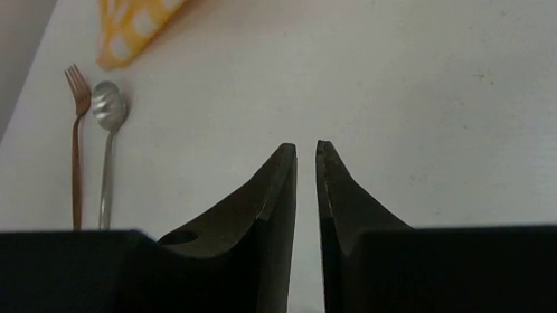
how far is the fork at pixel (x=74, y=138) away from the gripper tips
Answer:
43.3 centimetres
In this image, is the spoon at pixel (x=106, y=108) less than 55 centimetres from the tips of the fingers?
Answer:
yes
